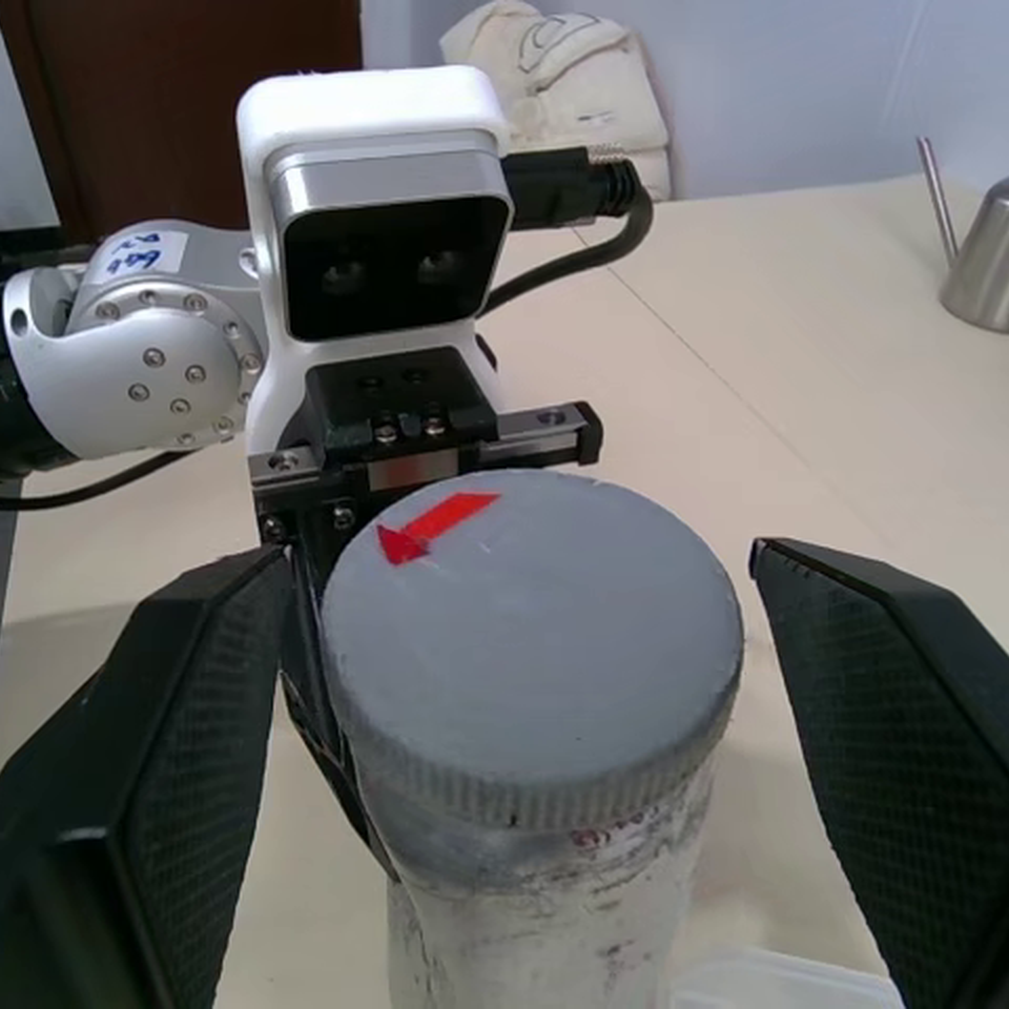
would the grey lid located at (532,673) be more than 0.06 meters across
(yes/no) No
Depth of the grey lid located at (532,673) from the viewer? 3.4 inches
